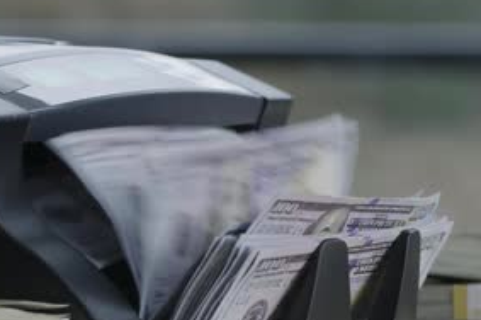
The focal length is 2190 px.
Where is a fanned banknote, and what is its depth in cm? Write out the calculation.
Pixel: (198, 188)
Opposite edges: (106, 208), (354, 150)
Apparent size = √((354 - 106)² + (208 - 150)²) = 255 px
True size ≈ 9.7 cm
Distance from the camera = focal length × true size / apparent size = 2190 × 9.7 / 255 = 83.3 cm
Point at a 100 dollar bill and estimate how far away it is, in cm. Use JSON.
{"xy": [265, 297], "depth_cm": 79.5}
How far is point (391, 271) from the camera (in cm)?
82.6
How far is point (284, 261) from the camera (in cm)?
78.5
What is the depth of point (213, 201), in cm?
84.0
